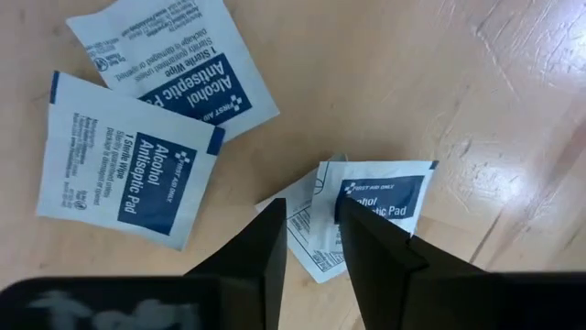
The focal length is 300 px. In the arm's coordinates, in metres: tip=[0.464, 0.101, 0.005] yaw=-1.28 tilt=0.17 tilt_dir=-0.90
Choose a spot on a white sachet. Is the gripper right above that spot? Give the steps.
White sachet: pixel (131, 152)
Spot straight below the gripper: (318, 211)
Error right in the picture: about -0.061 m
Error up in the picture: about 0.026 m
Picture right, in the arm's axes = (cos(yaw), sin(yaw)) = (cos(-1.28), sin(-1.28)) = (0.287, -0.958)
Picture up, in the arm's axes = (-sin(yaw), cos(yaw)) = (0.958, 0.287)
Move = error right * picture right + error up * picture up = -0.061 * (0.287, -0.958) + 0.026 * (0.958, 0.287) = (0.007, 0.066) m
Goal = tip + move = (0.464, 0.101) + (0.007, 0.066) = (0.471, 0.167) m
Distance to move = sqrt(0.007^2 + 0.066^2) = 0.066 m
Lined up (within 0.02 m)? 0.066 >= 0.02, so no
